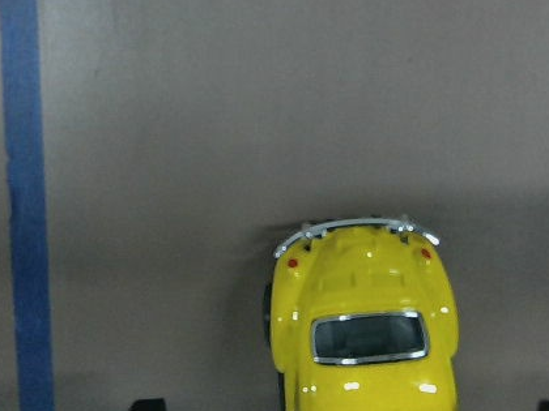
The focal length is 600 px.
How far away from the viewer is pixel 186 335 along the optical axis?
0.570 feet

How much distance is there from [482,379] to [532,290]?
0.029m

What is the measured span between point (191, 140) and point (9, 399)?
0.093 metres

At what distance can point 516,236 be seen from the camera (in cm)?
16.5

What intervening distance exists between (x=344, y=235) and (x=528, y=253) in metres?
0.055

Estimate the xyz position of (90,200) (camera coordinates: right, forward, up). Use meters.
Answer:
(-0.050, 0.168, 0.001)

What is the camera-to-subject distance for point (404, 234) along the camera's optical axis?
5.95 inches

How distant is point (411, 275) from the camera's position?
0.467 ft

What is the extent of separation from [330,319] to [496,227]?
59 millimetres

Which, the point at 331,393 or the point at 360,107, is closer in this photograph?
the point at 331,393

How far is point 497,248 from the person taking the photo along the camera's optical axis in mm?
166

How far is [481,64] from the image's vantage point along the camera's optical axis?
0.517 ft

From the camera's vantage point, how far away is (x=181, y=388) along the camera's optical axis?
176mm

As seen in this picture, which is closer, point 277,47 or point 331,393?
point 331,393

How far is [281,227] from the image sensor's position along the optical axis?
0.167 meters

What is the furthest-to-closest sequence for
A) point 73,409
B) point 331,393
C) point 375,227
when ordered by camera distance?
point 73,409, point 375,227, point 331,393

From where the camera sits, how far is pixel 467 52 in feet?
0.516

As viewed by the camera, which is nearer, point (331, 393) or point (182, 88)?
point (331, 393)

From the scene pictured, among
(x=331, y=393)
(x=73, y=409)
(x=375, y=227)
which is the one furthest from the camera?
(x=73, y=409)

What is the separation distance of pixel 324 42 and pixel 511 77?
51mm

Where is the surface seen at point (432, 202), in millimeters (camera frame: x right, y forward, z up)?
(43, 164, 1)

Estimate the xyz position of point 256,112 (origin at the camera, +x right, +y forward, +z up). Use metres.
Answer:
(-0.005, 0.162, 0.025)

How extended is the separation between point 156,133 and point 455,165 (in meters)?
0.082
